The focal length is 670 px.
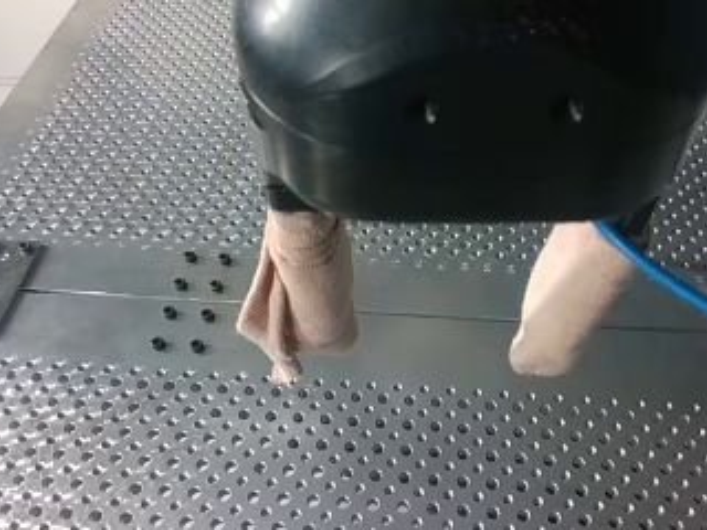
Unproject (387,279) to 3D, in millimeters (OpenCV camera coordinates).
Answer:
(29, 12, 569)

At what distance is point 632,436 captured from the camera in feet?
1.524

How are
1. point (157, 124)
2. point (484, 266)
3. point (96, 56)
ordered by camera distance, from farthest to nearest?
point (96, 56) > point (157, 124) > point (484, 266)

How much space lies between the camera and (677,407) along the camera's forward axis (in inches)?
18.78

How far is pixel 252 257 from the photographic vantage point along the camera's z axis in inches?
23.33

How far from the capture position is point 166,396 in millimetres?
505

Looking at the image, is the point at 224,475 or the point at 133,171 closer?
the point at 224,475

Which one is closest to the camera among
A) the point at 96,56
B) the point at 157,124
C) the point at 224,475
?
the point at 224,475

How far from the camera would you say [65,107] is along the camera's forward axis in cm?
74.2

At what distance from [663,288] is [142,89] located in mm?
571

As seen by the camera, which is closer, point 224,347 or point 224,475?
point 224,475

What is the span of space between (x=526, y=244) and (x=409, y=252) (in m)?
0.105

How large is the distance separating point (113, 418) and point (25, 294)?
0.150m

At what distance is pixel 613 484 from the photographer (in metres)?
0.442

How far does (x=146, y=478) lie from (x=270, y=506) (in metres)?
0.088

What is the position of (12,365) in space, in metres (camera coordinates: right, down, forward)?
(-0.258, 0.077, 0.532)

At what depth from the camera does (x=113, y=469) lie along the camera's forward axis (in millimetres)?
471

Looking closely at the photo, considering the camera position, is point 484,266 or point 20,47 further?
point 20,47

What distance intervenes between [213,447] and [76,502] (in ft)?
0.302

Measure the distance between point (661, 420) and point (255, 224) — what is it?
0.377 metres

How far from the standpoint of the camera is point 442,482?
450 millimetres

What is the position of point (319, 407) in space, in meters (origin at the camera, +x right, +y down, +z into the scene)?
(-0.025, 0.105, 0.494)

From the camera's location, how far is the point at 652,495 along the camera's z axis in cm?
43.5
